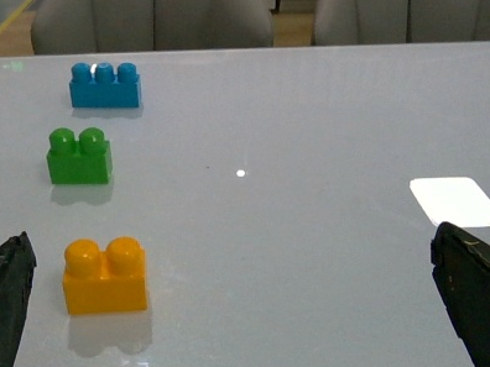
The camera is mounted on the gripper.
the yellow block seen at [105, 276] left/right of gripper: left
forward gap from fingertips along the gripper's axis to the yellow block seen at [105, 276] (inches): 7.4
